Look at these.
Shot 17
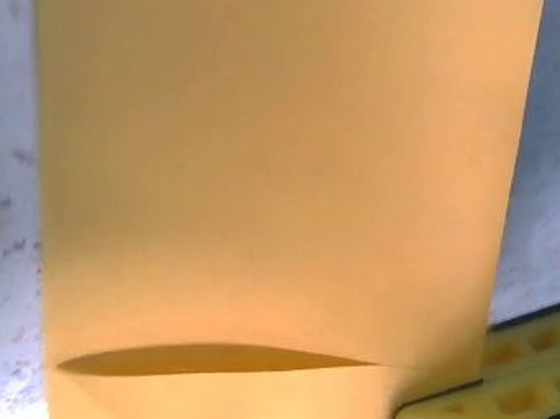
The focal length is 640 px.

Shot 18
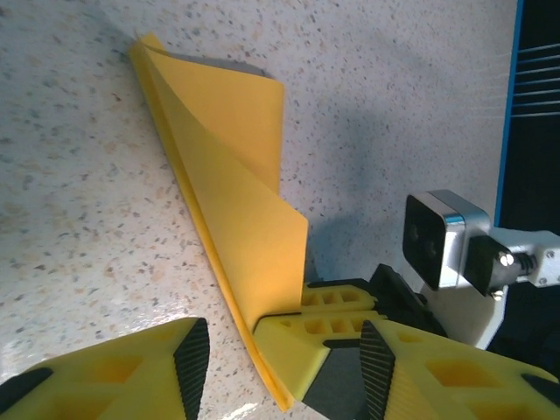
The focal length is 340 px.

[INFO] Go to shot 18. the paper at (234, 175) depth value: 14.1 cm
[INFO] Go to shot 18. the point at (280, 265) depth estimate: 16.1 cm
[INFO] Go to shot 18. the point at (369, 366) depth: 8.6 cm
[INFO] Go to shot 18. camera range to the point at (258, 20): 17.2 cm
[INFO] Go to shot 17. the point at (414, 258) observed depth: 13.7 cm
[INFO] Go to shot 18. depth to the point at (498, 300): 15.3 cm
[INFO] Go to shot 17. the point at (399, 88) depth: 12.7 cm
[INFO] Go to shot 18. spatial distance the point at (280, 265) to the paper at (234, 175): 4.8 cm
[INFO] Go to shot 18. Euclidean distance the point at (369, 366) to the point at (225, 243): 8.6 cm
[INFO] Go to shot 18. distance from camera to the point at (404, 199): 31.2 cm
